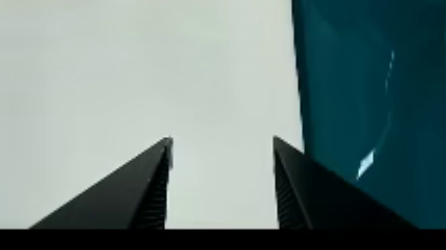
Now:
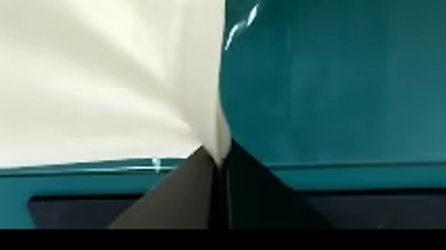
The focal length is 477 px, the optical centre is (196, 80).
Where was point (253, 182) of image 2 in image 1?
on the gripper
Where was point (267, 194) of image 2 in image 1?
on the gripper
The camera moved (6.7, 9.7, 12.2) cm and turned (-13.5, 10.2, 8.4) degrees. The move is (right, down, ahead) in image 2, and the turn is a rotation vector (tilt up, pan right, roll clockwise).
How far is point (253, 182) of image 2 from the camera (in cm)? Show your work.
Same point in image 1: it moves with the camera, so can't triangulate
Depth ≈ 12.9 cm
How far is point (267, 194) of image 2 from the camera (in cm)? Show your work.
Same point in image 1: it moves with the camera, so can't triangulate
Depth ≈ 12.2 cm
